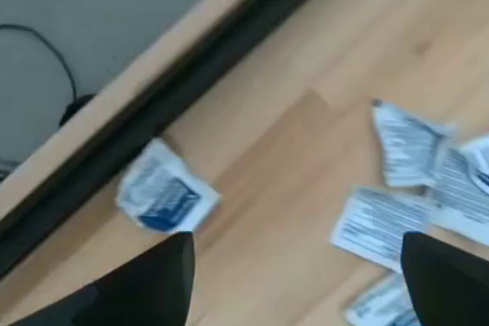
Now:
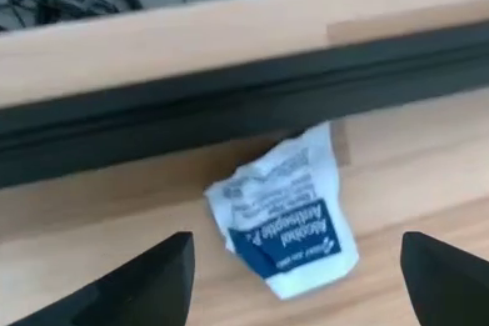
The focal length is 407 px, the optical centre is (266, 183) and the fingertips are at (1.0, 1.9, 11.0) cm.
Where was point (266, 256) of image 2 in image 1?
[163, 220]
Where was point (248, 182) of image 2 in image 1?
[131, 189]
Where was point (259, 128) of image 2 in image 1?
[125, 159]
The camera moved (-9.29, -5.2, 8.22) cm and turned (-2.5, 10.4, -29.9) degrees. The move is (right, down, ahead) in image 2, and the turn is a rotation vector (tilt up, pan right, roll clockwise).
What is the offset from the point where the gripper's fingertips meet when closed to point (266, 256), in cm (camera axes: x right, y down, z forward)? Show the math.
In image 1: (163, 220)
Lens distortion: small
With the camera's turn undone = (163, 220) rotated by (2.5, -10.4, 29.9) degrees = (82, 125)
Parallax in x = 82 - 266 = -184 px
Pixels from centre = 82 - 266 = -184 px
Depth = (focal length × move right - pixels from centre × move ahead) / parallax = (407 × (-9.29) - (-184) × 8.22) / (-184) = (-3781.03 - (-1512.48)) / (-184) = -2268.55 / (-184) = 12.3 cm
Right of the camera = (x - centre x) × depth / focal length = (266 - 266) × 12.3 / 407 = 0.0 cm
Down from the camera = (y - centre y) × depth / focal length = (256 - 183) × 12.3 / 407 = 2.2 cm
From the fingertips = (right, down, depth) - fingertips = (0.0, 2.2, 12.3) - (1.0, 1.9, 11.0) = (-1.0, 0.3, 1.3) cm
Would closing now pinch that exact spot? maybe
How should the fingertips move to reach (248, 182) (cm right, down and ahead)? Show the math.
In image 1: (131, 189)
Lens distortion: small
With the camera's turn undone = (131, 189) rotated by (2.5, -10.4, 29.9) degrees = (67, 78)
Parallax in x = 67 - 248 = -181 px
Pixels from centre = 67 - 266 = -199 px
Depth = (focal length × move right - pixels from centre × move ahead) / parallax = (407 × (-9.29) - (-199) × 8.22) / (-181) = (-3781.03 - (-1635.78)) / (-181) = -2145.25 / (-181) = 11.9 cm
Right of the camera = (x - centre x) × depth / focal length = (248 - 266) × 11.9 / 407 = -0.5 cm
Down from the camera = (y - centre y) × depth / focal length = (182 - 183) × 11.9 / 407 = 0.0 cm
From the fingertips = (right, down, depth) - fingertips = (-0.5, 0.0, 11.9) - (1.0, 1.9, 11.0) = (-1.5, -1.9, 0.9) cm
Would closing now pinch that exact spot? maybe
